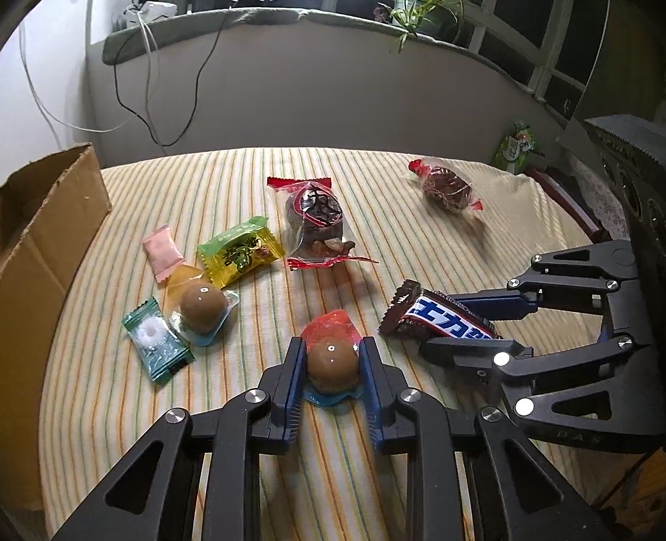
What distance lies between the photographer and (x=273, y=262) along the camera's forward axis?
0.541ft

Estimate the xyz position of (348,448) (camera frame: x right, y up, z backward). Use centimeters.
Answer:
(0.7, -8.0, -10.1)

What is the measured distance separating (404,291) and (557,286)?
0.299 ft

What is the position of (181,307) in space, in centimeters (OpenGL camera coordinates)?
(-8.0, -1.9, -12.4)

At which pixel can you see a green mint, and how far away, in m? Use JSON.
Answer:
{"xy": [157, 340], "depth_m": 0.113}

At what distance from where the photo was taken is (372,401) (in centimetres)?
8.1

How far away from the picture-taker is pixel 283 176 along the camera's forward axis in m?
0.229

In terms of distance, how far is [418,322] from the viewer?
0.134 metres

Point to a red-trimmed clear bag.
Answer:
(316, 222)

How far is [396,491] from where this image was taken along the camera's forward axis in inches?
3.46

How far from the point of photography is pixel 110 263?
0.140 metres

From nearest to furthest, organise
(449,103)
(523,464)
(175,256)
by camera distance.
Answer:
(523,464) < (175,256) < (449,103)

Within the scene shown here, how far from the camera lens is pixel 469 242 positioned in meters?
0.213

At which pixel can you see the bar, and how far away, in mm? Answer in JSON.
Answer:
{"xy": [443, 327], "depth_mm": 131}

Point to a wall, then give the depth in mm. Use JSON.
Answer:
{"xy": [338, 91], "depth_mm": 514}

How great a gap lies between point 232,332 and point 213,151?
211 mm

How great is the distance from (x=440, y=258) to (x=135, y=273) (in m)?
0.217

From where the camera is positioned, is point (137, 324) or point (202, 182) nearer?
point (137, 324)

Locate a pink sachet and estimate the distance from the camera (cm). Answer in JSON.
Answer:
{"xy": [162, 255], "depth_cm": 14.8}

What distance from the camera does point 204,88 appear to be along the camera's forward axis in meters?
0.417

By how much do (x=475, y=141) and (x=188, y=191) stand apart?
85.1 cm

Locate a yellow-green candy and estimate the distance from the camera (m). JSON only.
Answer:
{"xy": [240, 257], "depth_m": 0.152}
